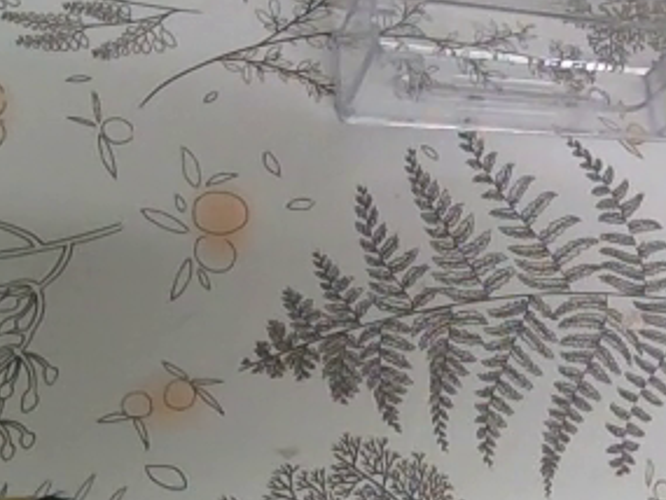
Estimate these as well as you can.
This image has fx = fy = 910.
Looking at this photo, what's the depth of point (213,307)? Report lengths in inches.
Looking through the camera, point (213,307) is about 8.7 inches away.
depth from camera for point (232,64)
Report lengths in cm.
Point (232,64) sits 23.6 centimeters from the camera.
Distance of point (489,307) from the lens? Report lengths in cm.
Point (489,307) has a depth from the camera of 23.8 centimeters.
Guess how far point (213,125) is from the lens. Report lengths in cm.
Point (213,125) lies at roughly 23.1 centimeters from the camera.
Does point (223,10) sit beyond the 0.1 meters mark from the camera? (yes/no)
yes
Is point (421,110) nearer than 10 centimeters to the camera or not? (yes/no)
no
